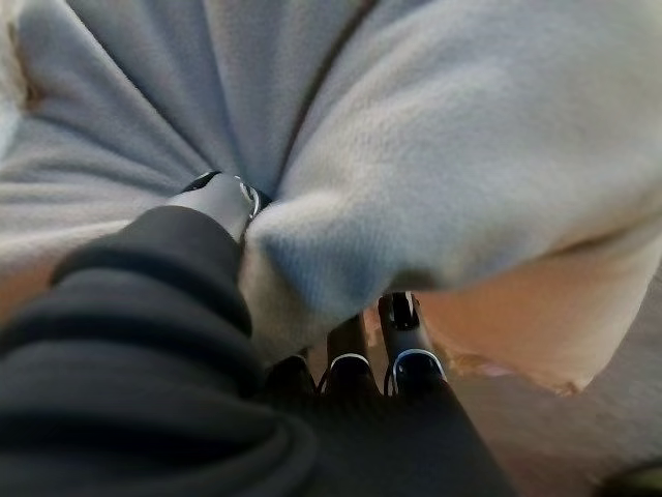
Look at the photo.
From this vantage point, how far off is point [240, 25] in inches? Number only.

3.1

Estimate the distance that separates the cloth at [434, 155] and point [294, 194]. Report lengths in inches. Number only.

1.2

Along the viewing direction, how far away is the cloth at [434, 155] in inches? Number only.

2.3

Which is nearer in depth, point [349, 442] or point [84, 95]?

point [349, 442]

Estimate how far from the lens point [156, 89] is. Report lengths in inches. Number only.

3.7

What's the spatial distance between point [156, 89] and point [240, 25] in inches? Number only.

1.3

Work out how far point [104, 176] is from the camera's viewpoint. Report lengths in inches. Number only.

3.7

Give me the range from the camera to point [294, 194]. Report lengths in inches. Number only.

3.0

